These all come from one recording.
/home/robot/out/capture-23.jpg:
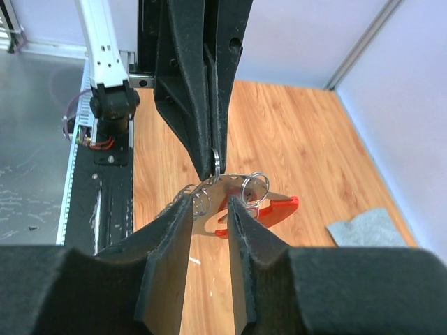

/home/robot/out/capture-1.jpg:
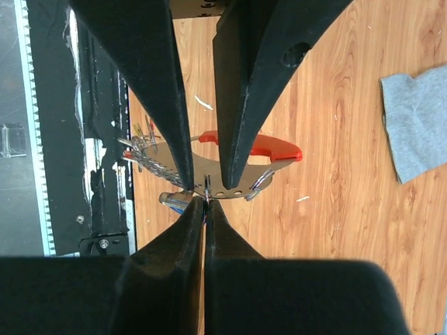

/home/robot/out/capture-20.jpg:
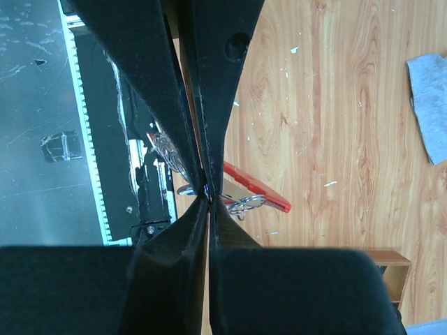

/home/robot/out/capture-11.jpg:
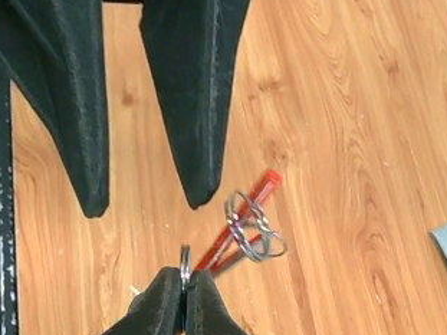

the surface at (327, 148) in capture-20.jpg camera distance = 502 mm.
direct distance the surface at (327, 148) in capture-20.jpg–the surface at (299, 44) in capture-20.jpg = 190 mm.
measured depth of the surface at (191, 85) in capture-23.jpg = 156 mm.
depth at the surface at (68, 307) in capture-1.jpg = 30 mm.
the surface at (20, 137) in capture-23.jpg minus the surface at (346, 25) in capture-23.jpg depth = -281 mm.
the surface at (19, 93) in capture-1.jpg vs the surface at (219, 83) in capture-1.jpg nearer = The surface at (219, 83) in capture-1.jpg.
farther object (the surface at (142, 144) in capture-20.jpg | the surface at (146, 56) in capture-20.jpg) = The surface at (142, 144) in capture-20.jpg.
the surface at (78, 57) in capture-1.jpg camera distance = 399 mm.
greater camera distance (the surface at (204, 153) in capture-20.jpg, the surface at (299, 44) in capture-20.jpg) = The surface at (299, 44) in capture-20.jpg.
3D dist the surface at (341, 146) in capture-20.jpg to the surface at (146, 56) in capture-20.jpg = 497 mm.
